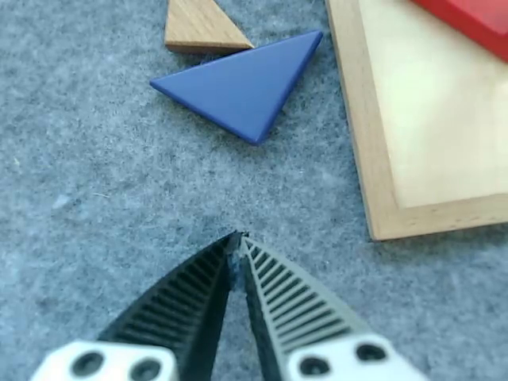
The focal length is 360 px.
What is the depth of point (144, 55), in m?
0.142
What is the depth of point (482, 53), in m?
0.124
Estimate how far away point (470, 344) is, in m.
0.122
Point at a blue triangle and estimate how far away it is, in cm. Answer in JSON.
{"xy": [240, 90], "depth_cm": 12.7}
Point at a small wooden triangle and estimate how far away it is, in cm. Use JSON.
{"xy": [200, 28], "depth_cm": 13.2}
